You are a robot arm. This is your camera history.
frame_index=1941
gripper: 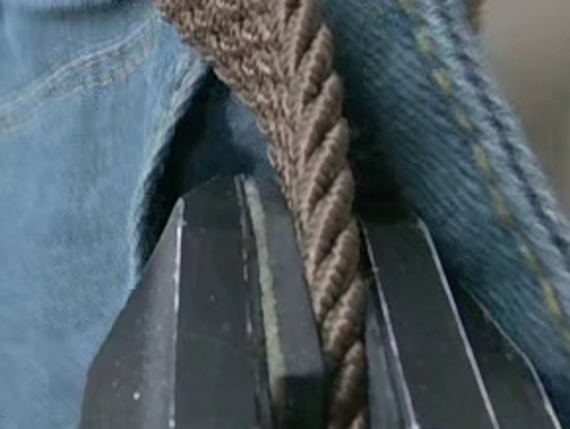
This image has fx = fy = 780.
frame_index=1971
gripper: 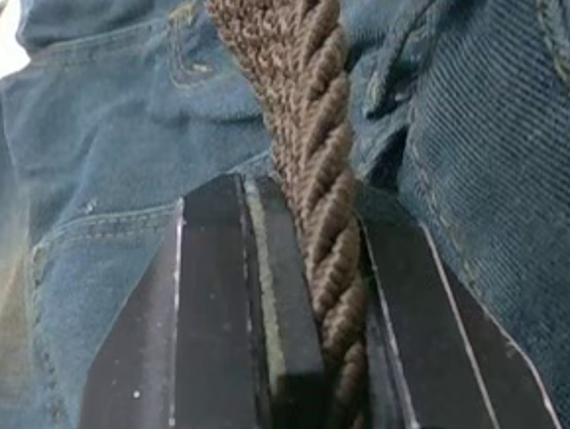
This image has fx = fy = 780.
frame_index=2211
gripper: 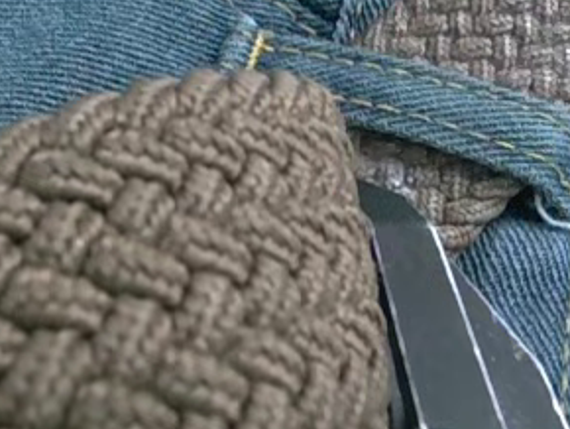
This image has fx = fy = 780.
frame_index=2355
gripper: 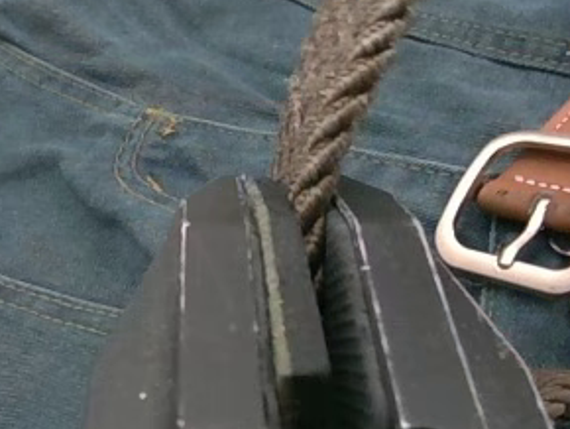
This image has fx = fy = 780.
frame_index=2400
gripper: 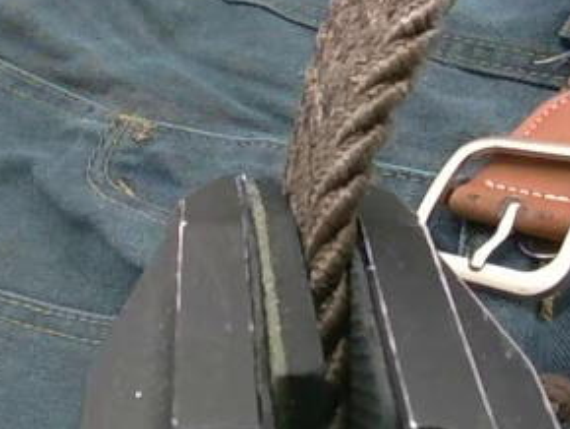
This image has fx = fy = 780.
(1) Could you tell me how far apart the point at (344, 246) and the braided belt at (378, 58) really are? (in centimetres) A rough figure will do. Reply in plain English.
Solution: Approximately 2 cm.
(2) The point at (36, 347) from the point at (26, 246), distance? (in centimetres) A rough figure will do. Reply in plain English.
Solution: Somewhere around 4 cm.
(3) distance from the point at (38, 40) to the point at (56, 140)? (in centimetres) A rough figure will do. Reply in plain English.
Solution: Around 5 cm, point to point.
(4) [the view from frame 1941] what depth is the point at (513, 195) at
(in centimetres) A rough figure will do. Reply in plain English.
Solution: Approximately 7 cm.
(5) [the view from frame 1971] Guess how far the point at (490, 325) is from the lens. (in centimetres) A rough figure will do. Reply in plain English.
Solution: It's about 7 cm away.
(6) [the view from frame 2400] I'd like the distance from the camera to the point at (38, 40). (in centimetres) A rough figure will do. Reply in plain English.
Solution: It's 30 cm away.
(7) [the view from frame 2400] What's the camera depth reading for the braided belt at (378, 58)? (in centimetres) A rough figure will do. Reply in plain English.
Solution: About 7 cm.
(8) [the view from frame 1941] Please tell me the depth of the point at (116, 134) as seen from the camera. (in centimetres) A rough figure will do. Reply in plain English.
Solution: Around 17 cm.
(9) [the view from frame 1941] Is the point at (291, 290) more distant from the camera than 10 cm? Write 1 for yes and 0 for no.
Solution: 0
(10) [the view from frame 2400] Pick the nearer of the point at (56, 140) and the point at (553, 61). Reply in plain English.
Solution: The nearer one is the point at (553, 61).
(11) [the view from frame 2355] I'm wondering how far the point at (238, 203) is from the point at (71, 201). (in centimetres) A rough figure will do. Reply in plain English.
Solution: Close to 20 cm.
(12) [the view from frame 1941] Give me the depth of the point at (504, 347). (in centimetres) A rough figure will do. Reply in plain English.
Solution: Around 7 cm.
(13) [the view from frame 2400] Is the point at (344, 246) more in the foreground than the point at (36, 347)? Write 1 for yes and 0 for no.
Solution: 1
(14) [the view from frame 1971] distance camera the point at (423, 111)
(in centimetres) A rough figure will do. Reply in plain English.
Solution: Approximately 16 cm.
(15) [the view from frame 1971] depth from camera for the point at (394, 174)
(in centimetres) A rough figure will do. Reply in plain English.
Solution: About 17 cm.
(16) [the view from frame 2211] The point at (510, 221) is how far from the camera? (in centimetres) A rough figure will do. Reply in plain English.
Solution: 10 cm, roughly.
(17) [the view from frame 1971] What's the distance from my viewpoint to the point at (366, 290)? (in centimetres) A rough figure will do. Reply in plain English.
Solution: Looks like 7 cm.
